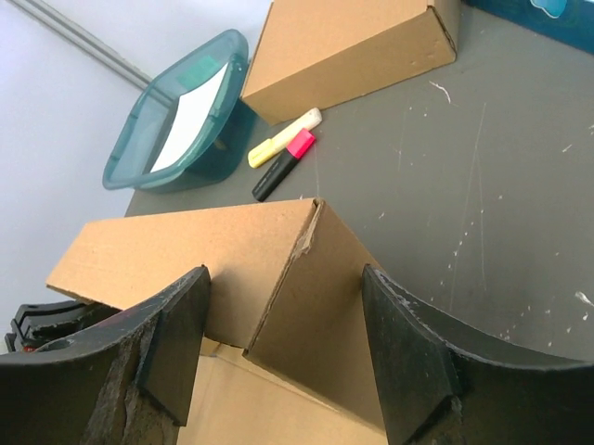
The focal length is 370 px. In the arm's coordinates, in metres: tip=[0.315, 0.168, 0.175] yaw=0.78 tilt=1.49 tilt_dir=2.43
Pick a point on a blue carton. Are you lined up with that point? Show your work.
Blue carton: at (566, 20)
Where the gripper would land if lowered vertically: (287, 274)
Offset right in the picture ≈ 0.153 m
Offset up in the picture ≈ 0.209 m
Picture right, in the arm's axes = (cos(yaw), sin(yaw)) = (cos(0.78), sin(0.78)) = (0.711, 0.703)
Picture up, in the arm's axes = (-sin(yaw), cos(yaw)) = (-0.703, 0.711)
Move = offset right · picture right + offset up · picture up = 0.153 · (0.711, 0.703) + 0.209 · (-0.703, 0.711) = (-0.038, 0.256) m
New position = tip + move = (0.315, 0.168) + (-0.038, 0.256) = (0.277, 0.424) m
Length of the move = √((-0.038)² + 0.256²) = 0.259 m
Lined up (within 0.02 m)? 0.259 ≥ 0.02, so no
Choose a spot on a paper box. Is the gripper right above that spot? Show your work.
Paper box: at (327, 53)
Where the gripper would land if lowered vertically: (287, 274)
Offset right in the picture ≈ -0.026 m (measured in the arm's xy plane; from this camera angle, the point appears right of the landing spot)
Offset up in the picture ≈ 0.300 m
Picture right, in the arm's axes = (cos(yaw), sin(yaw)) = (cos(0.78), sin(0.78)) = (0.711, 0.703)
Picture up, in the arm's axes = (-sin(yaw), cos(yaw)) = (-0.703, 0.711)
Move = offset right · picture right + offset up · picture up = -0.026 · (0.711, 0.703) + 0.300 · (-0.703, 0.711) = (-0.229, 0.195) m
New position = tip + move = (0.315, 0.168) + (-0.229, 0.195) = (0.086, 0.363) m
Length of the move = √((-0.229)² + 0.195²) = 0.301 m
Lined up (within 0.02 m)? 0.301 ≥ 0.02, so no
